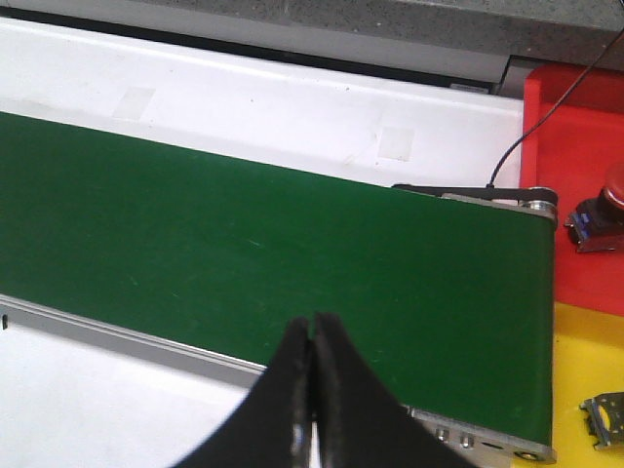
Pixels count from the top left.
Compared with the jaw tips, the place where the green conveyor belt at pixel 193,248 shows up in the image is higher.
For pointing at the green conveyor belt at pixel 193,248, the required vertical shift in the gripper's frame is down.
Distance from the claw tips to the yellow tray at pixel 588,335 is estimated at 31 cm.
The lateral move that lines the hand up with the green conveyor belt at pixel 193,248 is 8 cm left.
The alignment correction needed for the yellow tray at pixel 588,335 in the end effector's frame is 20 cm right and 13 cm down.
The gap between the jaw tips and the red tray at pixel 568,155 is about 42 cm.
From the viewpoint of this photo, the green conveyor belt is 33 cm away.
